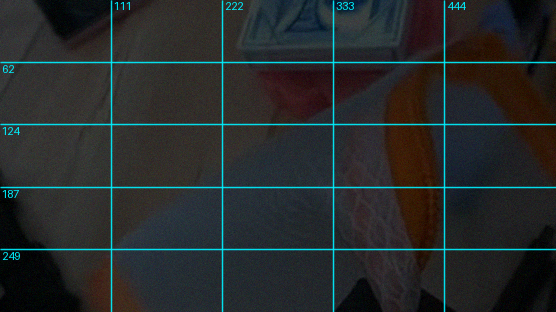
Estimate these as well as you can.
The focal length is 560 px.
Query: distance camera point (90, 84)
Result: Close to 40.7 cm.
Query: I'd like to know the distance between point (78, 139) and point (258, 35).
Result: Roughly 14.8 cm.
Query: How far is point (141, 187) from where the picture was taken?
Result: 34.3 cm or so.
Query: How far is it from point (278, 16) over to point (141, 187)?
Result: About 12.9 cm.
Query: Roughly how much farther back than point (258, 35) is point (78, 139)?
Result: About 6.7 cm.
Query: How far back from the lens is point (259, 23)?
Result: Approximately 31.9 cm.
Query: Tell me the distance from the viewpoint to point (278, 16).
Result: Close to 31.7 cm.
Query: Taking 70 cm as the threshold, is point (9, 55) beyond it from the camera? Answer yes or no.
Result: No
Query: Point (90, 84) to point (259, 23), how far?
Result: Around 15.0 cm.
